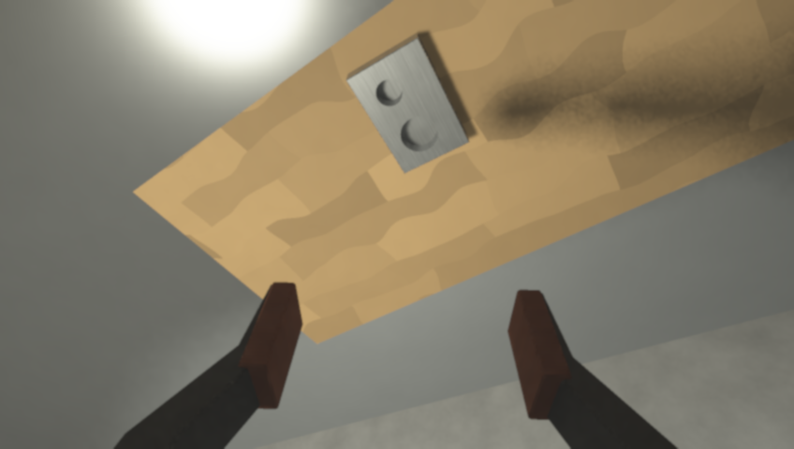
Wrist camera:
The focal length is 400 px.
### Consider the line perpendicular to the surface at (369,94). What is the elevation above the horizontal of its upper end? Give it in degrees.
~90°

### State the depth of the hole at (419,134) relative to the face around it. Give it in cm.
~1.0 cm

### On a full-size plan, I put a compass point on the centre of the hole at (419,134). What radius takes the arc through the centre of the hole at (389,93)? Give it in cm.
~3.5 cm

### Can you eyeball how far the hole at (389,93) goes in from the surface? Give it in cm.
~1.1 cm

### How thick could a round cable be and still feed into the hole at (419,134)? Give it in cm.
~2.6 cm

